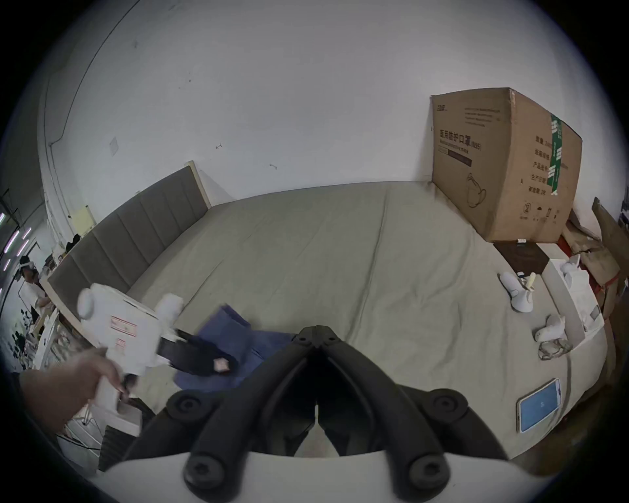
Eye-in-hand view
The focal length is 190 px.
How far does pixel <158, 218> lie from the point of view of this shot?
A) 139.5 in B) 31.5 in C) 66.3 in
B)

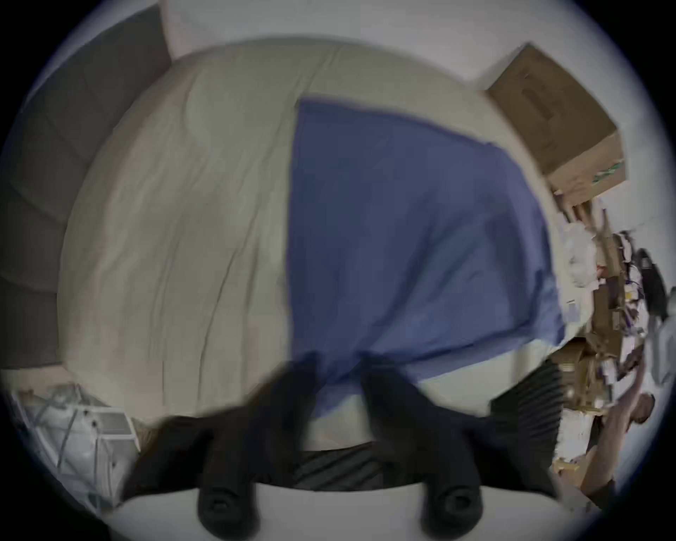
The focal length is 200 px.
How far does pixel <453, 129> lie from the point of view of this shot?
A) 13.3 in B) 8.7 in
A)

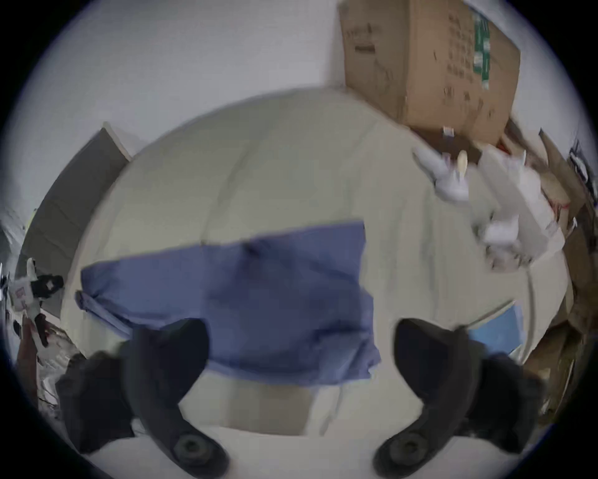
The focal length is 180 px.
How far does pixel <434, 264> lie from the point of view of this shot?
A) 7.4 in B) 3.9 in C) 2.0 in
A)

